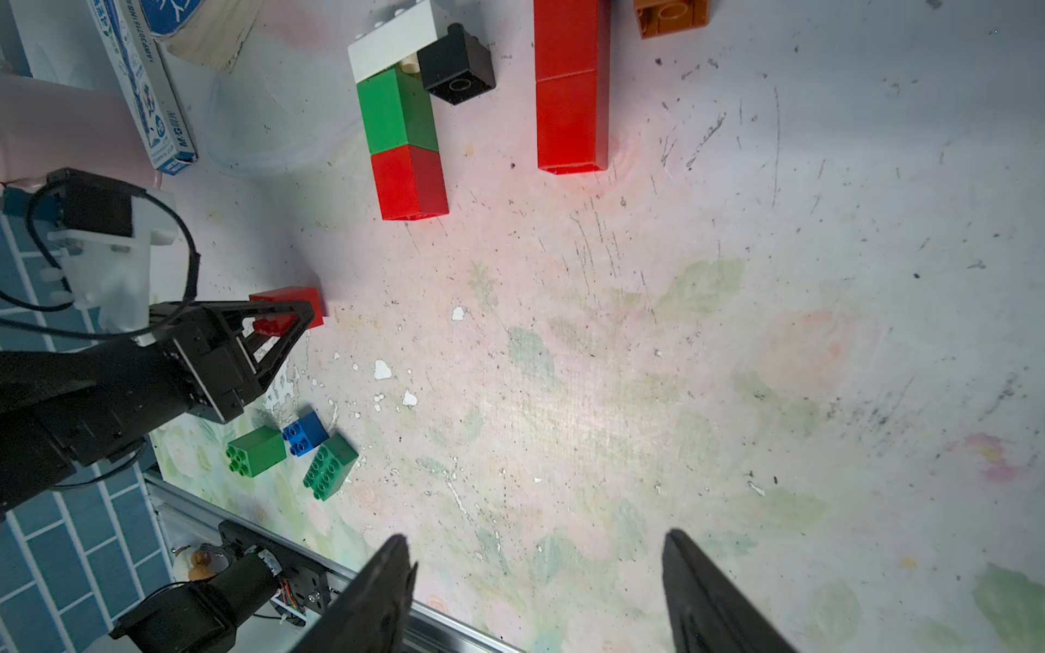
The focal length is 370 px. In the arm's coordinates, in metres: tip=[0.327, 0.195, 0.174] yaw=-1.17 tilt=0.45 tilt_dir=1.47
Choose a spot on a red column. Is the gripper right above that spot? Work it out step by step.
Red column: at (572, 84)
Going straight down, the gripper lands at: (627, 358)
Error right in the picture ≈ -0.032 m
Error up in the picture ≈ 0.141 m
Picture right, in the arm's axes = (cos(yaw), sin(yaw)) = (cos(-1.17), sin(-1.17)) = (0.390, -0.921)
Picture up, in the arm's axes = (-sin(yaw), cos(yaw)) = (0.921, 0.390)
Move = error right × picture right + error up × picture up = -0.032 × (0.390, -0.921) + 0.141 × (0.921, 0.390) = (0.117, 0.084) m
Target = tip + move = (0.327, 0.195) + (0.117, 0.084) = (0.444, 0.279) m
Length of the move = √(0.117² + 0.084²) = 0.144 m
Lined up (within 0.02 m)? 0.144 ≥ 0.02, so no
